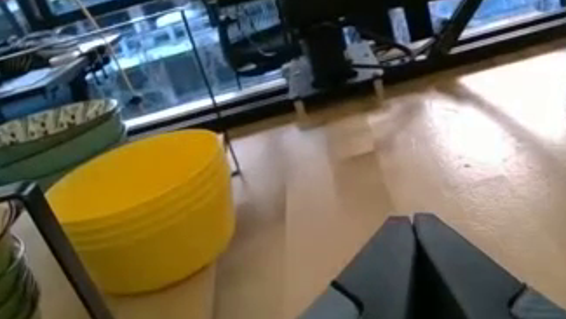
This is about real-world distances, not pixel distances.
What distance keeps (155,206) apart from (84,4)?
3.10 metres

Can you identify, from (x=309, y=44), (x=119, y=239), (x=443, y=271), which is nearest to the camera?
(x=443, y=271)

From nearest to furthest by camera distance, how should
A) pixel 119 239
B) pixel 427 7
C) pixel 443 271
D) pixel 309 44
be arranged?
pixel 443 271
pixel 119 239
pixel 309 44
pixel 427 7

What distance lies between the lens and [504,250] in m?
0.38

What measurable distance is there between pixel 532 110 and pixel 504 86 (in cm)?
8.9

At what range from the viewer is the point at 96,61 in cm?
236.9

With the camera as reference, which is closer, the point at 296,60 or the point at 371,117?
the point at 371,117

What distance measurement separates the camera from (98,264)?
379 millimetres

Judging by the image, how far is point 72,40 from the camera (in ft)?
8.39

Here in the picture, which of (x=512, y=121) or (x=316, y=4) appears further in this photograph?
(x=316, y=4)

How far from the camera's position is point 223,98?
2.792 ft

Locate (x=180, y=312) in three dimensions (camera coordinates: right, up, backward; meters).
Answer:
(-0.065, -0.099, -0.380)

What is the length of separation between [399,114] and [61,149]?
368mm

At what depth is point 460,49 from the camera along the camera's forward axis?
2.450 ft

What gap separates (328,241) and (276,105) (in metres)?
0.34

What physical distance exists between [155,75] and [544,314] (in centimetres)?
330.1

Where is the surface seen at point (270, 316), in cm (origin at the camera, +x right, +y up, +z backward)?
(-0.7, -10.8, -39.9)

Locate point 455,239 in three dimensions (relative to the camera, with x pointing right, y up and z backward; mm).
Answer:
(27, -13, -87)

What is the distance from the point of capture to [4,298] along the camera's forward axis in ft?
0.90

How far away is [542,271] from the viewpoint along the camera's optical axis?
0.35m

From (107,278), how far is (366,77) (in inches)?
17.83

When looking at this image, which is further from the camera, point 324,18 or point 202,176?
point 324,18

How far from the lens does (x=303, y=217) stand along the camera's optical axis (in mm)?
510
